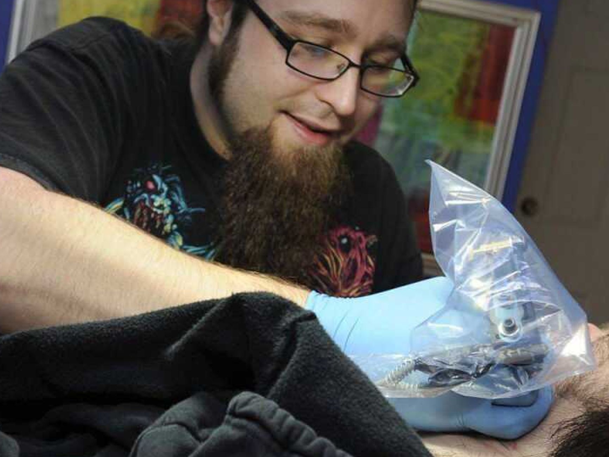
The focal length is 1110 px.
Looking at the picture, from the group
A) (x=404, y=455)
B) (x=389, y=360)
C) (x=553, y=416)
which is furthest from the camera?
(x=553, y=416)

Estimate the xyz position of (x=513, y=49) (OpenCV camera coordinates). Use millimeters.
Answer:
(589, -504, 3291)

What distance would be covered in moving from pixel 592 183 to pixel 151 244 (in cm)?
395

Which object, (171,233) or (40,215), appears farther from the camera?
(171,233)

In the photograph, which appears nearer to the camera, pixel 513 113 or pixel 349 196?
pixel 349 196

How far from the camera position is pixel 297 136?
144 centimetres

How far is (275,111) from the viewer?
1429mm

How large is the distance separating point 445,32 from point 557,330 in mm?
2352

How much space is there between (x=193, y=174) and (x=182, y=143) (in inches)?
1.7

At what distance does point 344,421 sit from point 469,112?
2.64 meters

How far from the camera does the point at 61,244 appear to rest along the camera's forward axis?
0.97m

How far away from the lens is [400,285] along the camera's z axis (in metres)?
1.60

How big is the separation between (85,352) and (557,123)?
4027mm

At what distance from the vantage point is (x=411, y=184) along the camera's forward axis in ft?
10.5

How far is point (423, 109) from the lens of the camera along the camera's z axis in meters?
3.22

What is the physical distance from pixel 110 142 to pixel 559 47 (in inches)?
139

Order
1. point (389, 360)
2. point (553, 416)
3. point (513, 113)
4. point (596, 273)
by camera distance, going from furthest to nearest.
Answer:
point (596, 273) → point (513, 113) → point (553, 416) → point (389, 360)

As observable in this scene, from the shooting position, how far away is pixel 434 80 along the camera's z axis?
322 cm

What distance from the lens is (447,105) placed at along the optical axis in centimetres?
323

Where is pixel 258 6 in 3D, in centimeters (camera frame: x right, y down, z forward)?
(-6, -28, 144)

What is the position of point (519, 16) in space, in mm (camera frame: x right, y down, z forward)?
(599, -592, 3277)

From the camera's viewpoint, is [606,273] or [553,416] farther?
[606,273]

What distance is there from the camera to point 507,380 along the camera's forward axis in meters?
0.98
